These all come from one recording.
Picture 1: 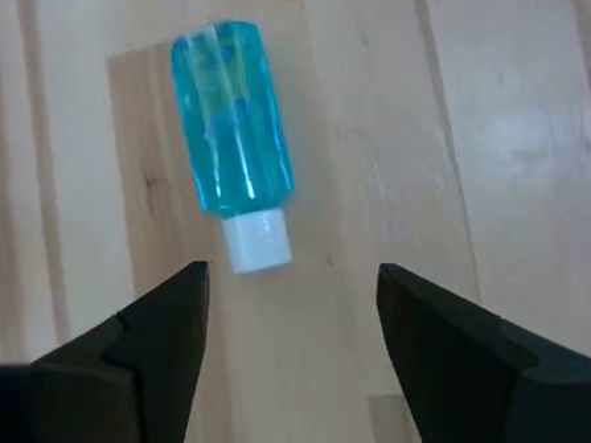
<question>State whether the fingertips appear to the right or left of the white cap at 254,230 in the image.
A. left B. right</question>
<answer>B.</answer>
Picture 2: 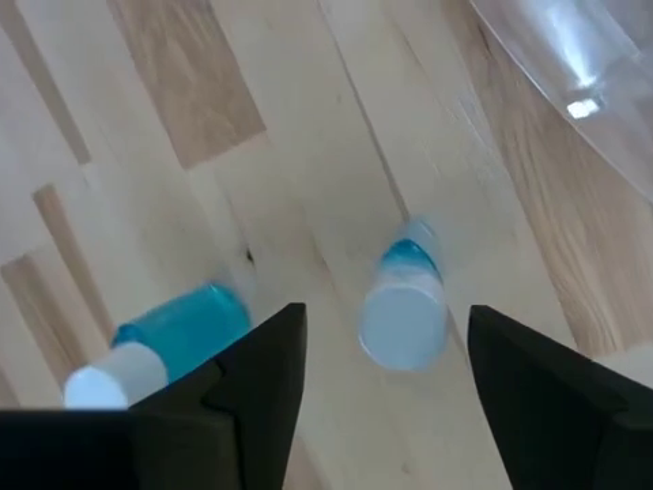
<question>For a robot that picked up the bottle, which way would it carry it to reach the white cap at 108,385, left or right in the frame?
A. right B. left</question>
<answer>B.</answer>
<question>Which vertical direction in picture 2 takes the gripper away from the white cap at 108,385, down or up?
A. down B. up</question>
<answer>B.</answer>
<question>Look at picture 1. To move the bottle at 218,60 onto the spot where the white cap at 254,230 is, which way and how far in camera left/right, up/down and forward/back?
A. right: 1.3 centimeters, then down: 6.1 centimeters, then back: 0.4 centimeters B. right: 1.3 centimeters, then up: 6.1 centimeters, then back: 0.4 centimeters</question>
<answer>A.</answer>
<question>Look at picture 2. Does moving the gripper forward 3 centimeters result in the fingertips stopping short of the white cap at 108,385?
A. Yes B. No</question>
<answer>B.</answer>
